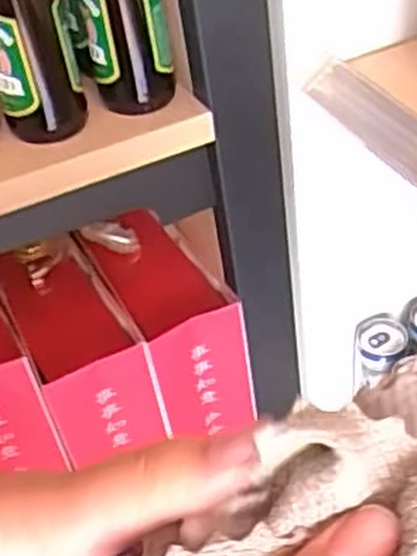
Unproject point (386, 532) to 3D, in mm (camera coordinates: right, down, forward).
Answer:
(40, 57, 175)

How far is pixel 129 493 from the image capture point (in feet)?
0.64

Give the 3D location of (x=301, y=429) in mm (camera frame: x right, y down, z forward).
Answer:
(21, 34, 179)

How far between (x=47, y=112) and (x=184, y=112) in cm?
10.5

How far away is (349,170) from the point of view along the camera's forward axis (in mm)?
1007

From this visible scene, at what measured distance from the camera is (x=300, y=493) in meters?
0.18

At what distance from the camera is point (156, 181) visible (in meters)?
0.68

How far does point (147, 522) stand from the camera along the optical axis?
194mm

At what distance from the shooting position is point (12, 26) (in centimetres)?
58.1

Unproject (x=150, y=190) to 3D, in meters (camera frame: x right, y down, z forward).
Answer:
(-0.045, -0.069, 0.685)

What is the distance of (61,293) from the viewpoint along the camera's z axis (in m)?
0.89

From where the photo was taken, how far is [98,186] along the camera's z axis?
0.65m

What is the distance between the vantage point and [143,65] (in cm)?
65.1

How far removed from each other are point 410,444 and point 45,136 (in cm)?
50.6
